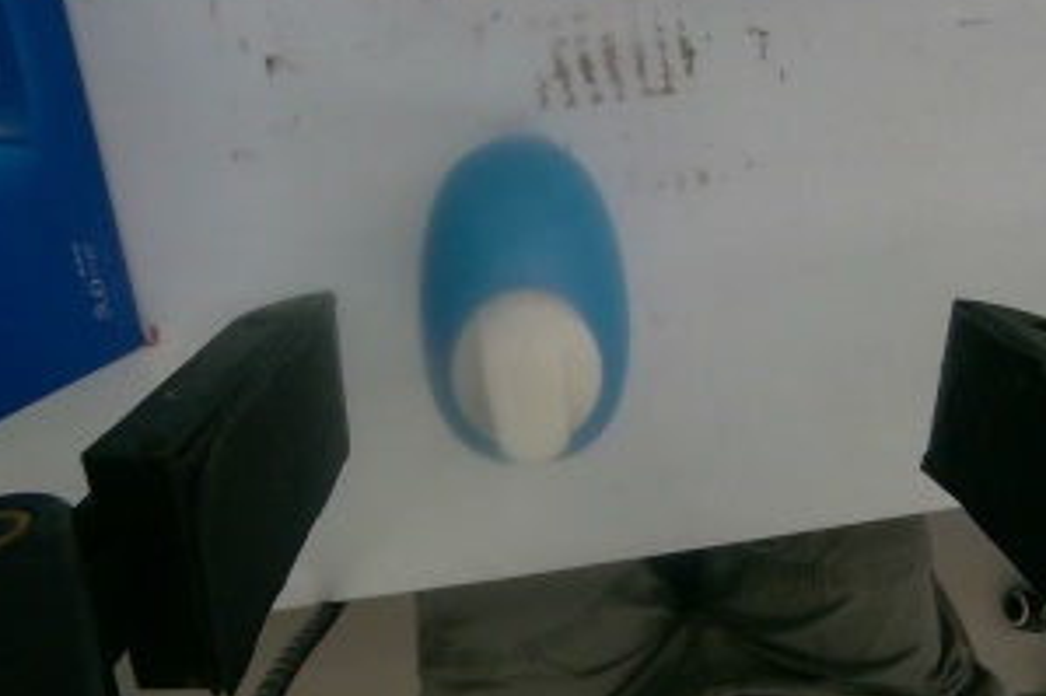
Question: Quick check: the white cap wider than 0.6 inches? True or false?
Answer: true

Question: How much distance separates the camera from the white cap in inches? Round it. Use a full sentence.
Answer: The distance from the camera to the white cap comes out to 6 inches.

